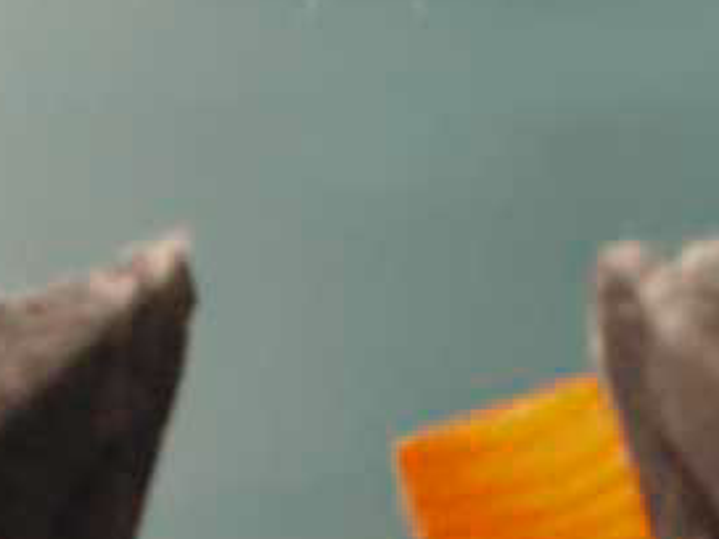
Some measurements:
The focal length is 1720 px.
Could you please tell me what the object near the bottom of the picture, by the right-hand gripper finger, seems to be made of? Possibly wood or plastic
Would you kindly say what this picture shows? A blurry close-up shows an orange, block-like object beside the right one of two dark gripper fingers, against a plain grey-green background.
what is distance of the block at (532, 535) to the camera 17.6 cm
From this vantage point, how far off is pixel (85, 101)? 23.3 cm
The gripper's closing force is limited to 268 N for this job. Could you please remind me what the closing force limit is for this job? 268 N
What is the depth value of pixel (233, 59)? 23.5 cm
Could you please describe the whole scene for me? Two dark, greyish-brown gripper fingers come in from the left and right sides of a blurry view. An orange object with straight edges and faint streaks sits at the bottom, next to the right finger. Behind them is a plain, muted grey-green surface.
